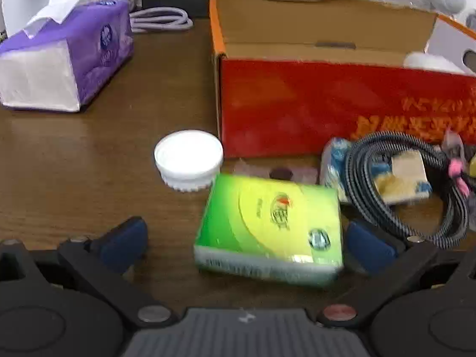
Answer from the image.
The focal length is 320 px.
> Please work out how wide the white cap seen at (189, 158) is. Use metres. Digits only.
0.039
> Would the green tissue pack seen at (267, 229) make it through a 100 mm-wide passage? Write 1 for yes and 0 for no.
1
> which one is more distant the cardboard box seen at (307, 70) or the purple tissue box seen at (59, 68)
purple tissue box
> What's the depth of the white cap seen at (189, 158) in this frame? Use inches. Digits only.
7.2
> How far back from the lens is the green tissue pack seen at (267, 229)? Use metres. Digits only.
0.140
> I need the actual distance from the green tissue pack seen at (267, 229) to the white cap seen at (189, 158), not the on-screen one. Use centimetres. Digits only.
6.8
